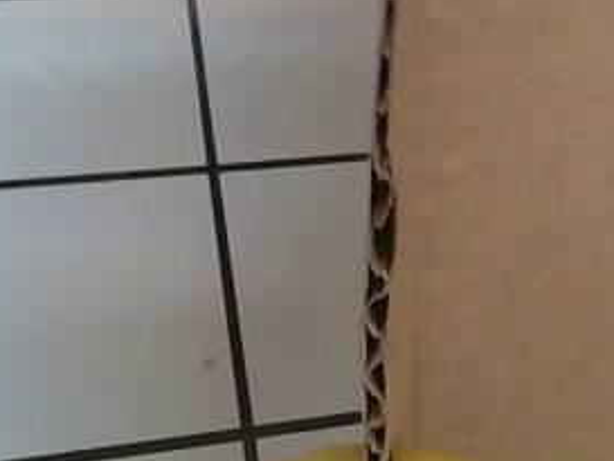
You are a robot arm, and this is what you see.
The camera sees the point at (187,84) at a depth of 34.3 cm.
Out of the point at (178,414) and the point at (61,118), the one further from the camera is the point at (61,118).
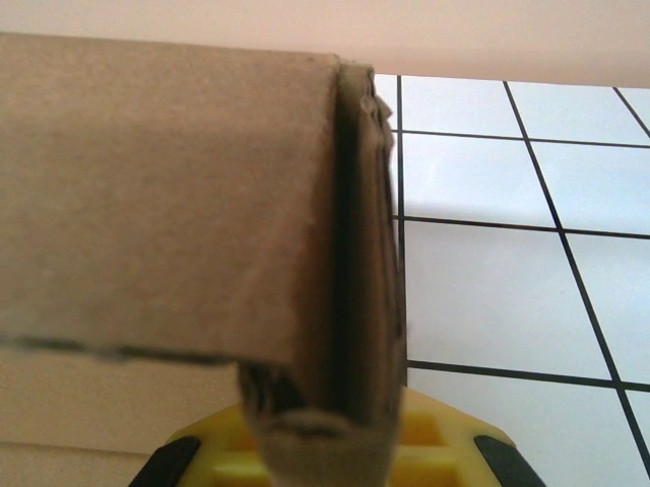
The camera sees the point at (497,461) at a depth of 5.6 cm.
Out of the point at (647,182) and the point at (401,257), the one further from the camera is the point at (647,182).
